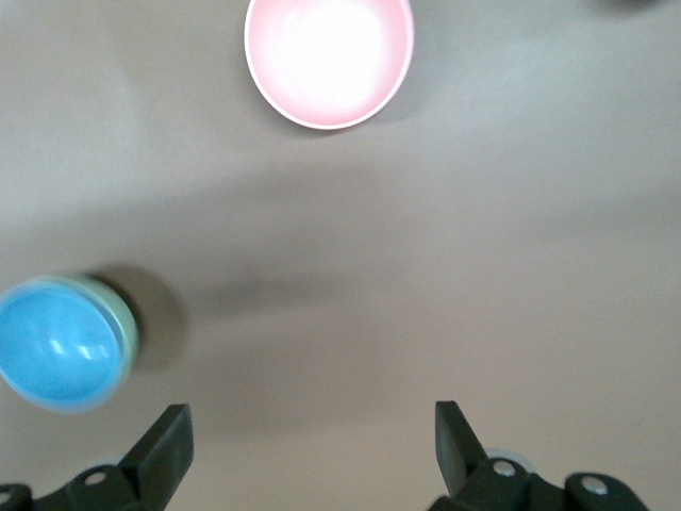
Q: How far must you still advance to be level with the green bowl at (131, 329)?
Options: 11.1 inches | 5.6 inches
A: 11.1 inches
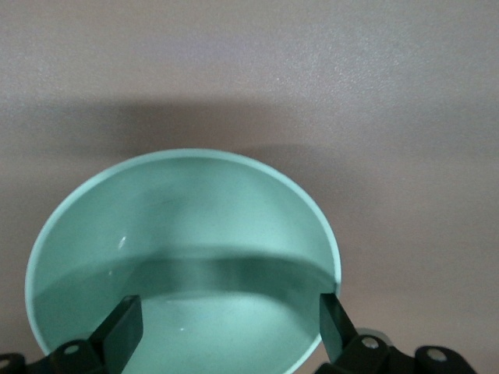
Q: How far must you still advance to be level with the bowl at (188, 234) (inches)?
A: 0.6 inches
